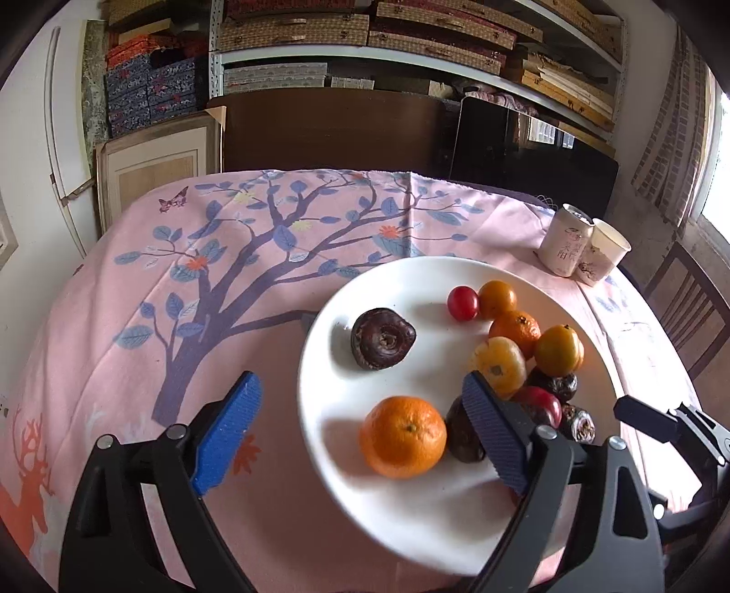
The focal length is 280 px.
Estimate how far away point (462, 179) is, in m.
0.966
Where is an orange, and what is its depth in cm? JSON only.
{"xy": [497, 297], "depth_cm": 21.8}
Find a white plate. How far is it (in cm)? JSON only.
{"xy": [447, 517], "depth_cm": 12.1}
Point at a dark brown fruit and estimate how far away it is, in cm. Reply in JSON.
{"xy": [381, 338], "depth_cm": 18.8}
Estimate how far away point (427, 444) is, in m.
0.123
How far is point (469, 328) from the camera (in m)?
0.231
